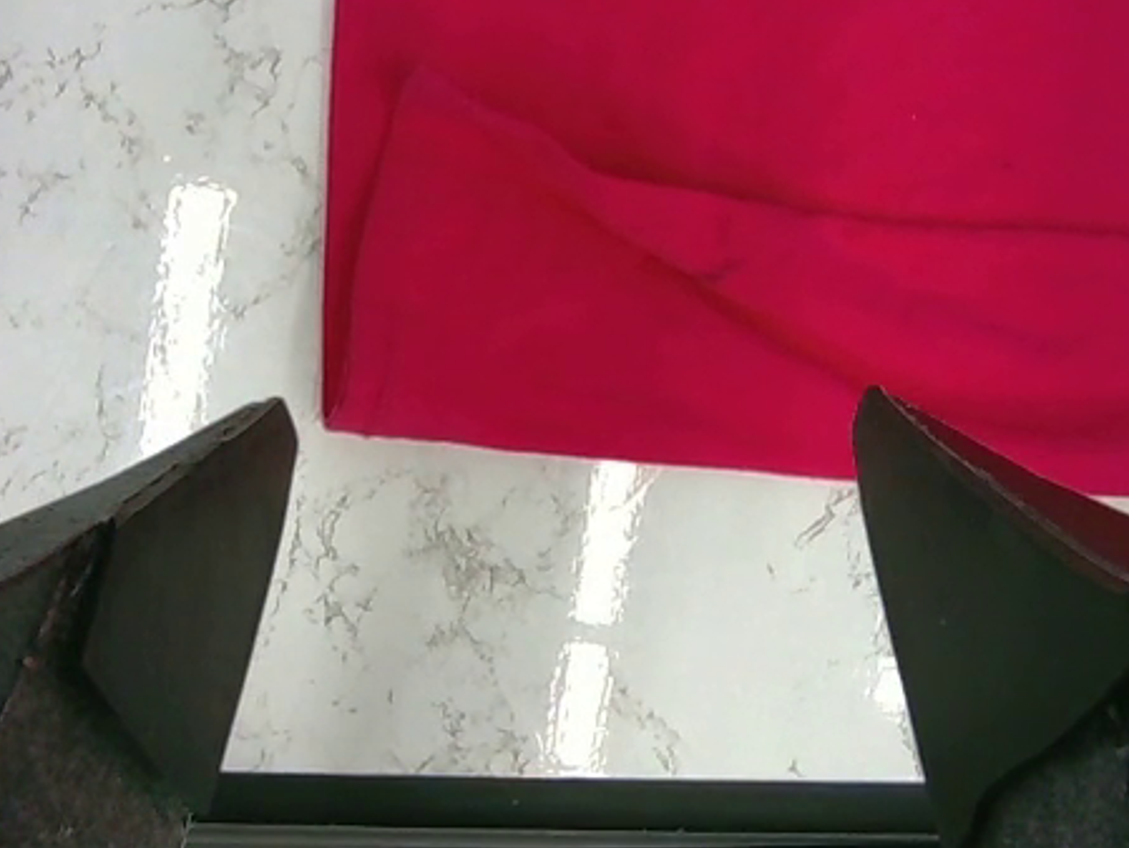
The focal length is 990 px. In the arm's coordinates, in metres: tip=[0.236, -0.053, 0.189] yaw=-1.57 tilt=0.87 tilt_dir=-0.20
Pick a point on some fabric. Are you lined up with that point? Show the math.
Fabric: pixel (808, 49)
Going straight down, the gripper lands at: (449, 338)
Offset right in the picture ≈ 0.125 m
Offset up in the picture ≈ 0.099 m
Picture right, in the arm's axes = (cos(yaw), sin(yaw)) = (cos(-1.57), sin(-1.57)) = (0.001, -1.000)
Picture up, in the arm's axes = (-sin(yaw), cos(yaw)) = (1.000, 0.001)
Move = offset right × picture right + offset up × picture up = 0.125 × (0.001, -1.000) + 0.099 × (1.000, 0.001) = (0.099, -0.125) m
Goal = tip + move = (0.236, -0.053) + (0.099, -0.125) = (0.335, -0.178) m
Distance to move = √(0.099² + (-0.125)²) = 0.159 m
Lined up (within 0.02 m)? 0.159 ≥ 0.02, so no
